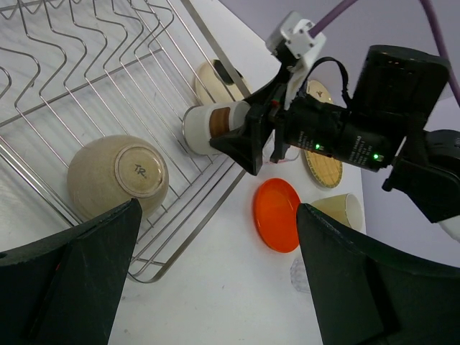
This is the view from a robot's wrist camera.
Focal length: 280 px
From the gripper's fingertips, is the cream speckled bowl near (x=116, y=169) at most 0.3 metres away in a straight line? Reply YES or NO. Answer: YES
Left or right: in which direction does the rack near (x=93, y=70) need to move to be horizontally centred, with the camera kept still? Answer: right
